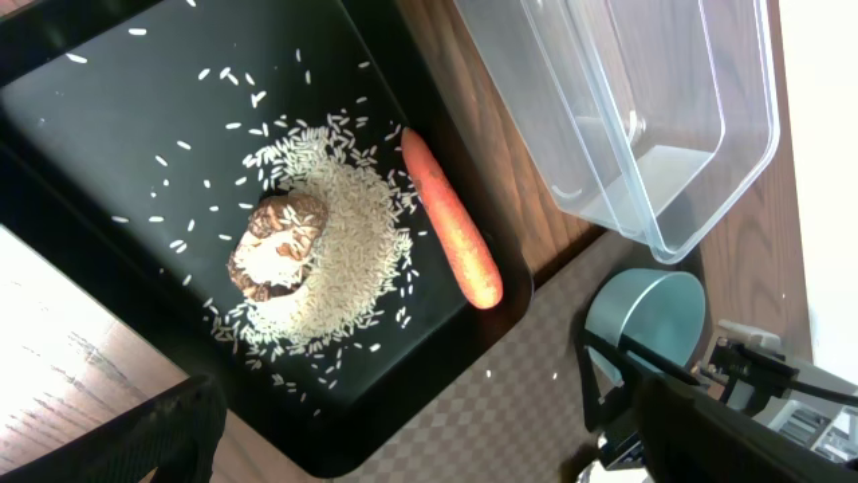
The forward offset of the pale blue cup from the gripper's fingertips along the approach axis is 28.2 cm.
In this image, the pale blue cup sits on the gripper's right.
